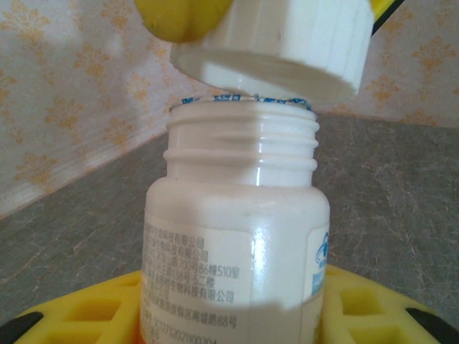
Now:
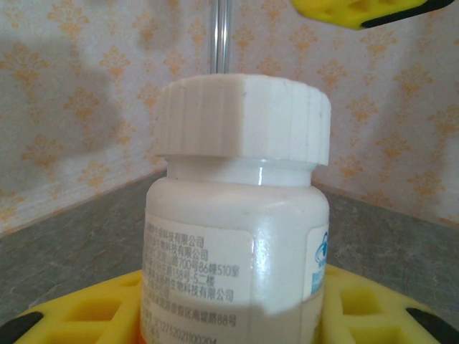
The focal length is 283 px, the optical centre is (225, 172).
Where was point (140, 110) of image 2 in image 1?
[152, 62]
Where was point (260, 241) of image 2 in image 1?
moved
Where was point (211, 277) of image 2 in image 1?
moved
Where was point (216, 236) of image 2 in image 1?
moved
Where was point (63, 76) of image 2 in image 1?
[67, 32]
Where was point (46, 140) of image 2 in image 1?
[65, 100]
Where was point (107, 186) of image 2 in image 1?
[132, 144]
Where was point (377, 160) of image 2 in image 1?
[415, 75]
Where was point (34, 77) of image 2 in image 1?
[38, 35]
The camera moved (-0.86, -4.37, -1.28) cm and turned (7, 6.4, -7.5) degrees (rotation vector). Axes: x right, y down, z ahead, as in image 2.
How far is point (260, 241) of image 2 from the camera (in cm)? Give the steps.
Match in image 1: it moved, so can't triangulate
Depth: about 5.0 cm
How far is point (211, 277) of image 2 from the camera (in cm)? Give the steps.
Match in image 1: it moved, so can't triangulate
Depth: about 5.1 cm
